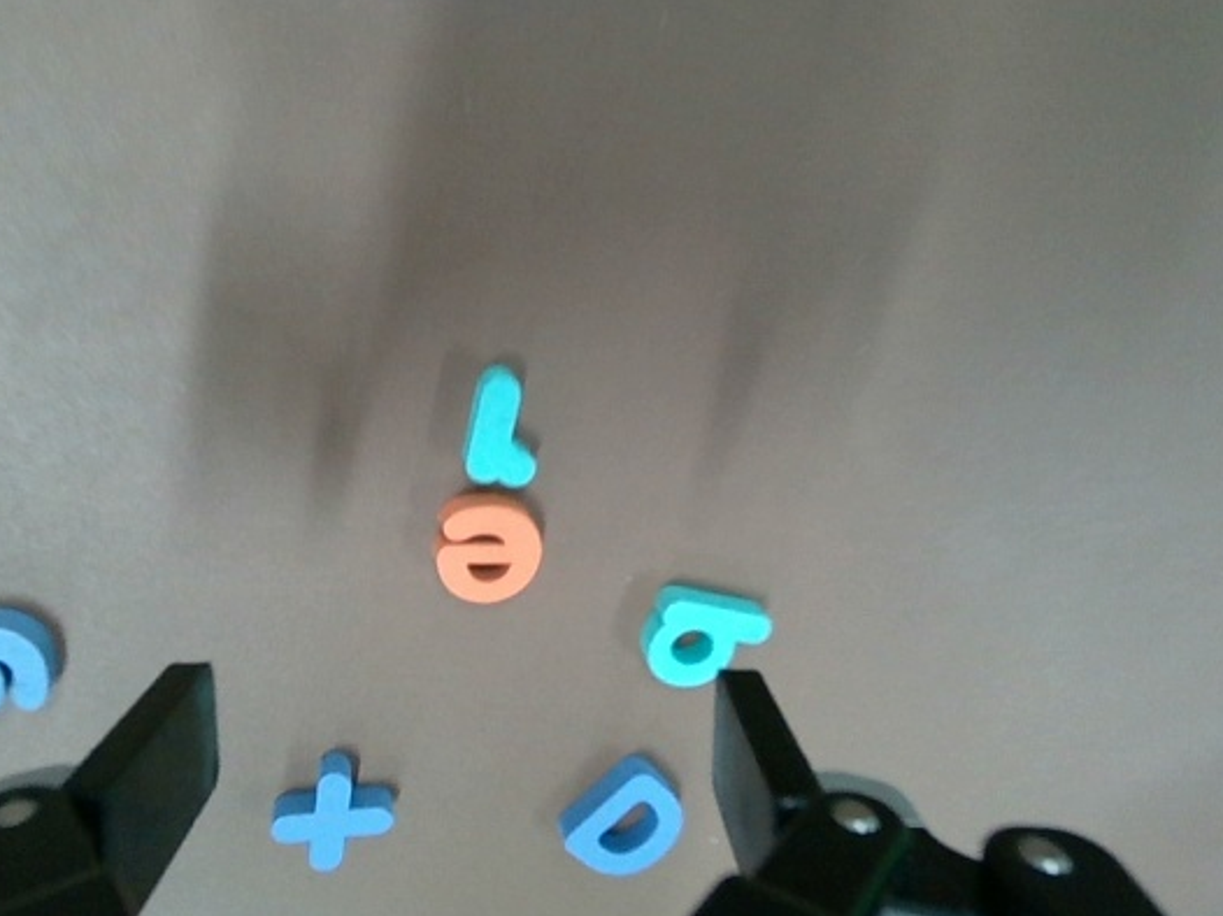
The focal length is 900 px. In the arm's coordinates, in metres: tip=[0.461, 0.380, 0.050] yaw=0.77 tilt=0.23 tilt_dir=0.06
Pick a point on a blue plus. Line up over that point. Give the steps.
Blue plus: pixel (345, 810)
Spot straight below the gripper: (446, 563)
Gap right in the picture ≈ -0.028 m
Gap up in the picture ≈ -0.066 m
Picture right, in the arm's axes = (cos(yaw), sin(yaw)) = (cos(0.77), sin(0.77)) = (0.718, 0.696)
Picture up, in the arm's axes = (-sin(yaw), cos(yaw)) = (-0.696, 0.718)
Move = gap right * picture right + gap up * picture up = -0.028 * (0.718, 0.696) + (-0.066) * (-0.696, 0.718) = (0.026, -0.067) m
New position = tip + move = (0.461, 0.380) + (0.026, -0.067) = (0.487, 0.313) m
Length of the move = sqrt(0.026^2 + (-0.067)^2) = 0.072 m
Lined up before the move (within 0.02 m)? 0.072 >= 0.02, so no
